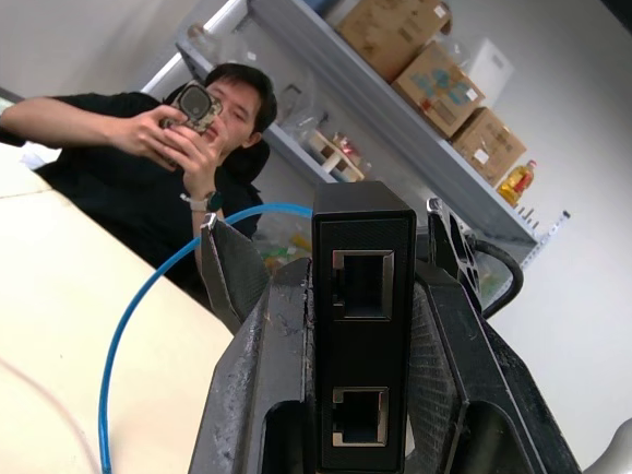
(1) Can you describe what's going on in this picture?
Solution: A black gripper holds a small black device with two square ports, above a pale tabletop with a blue cable. Behind it, a person in dark clothing holds a small gadget up in front of their face. Grey shelves on the wall hold cardboard boxes and other items, and the whole view is tilted.
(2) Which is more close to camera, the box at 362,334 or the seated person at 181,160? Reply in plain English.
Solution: In this photo, of the box at 362,334 and the seated person at 181,160, the one closer to the camera is the box.
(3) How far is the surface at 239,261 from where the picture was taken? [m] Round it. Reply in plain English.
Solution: By my estimate, the surface at 239,261 is 0.13 meters from the camera.
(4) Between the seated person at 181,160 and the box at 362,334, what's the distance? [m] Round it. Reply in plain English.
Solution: The segment joining the seated person at 181,160 and the box at 362,334 has a length of 0.77 meters.
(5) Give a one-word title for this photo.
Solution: Gripping
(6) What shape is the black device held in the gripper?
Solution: A rectangular block
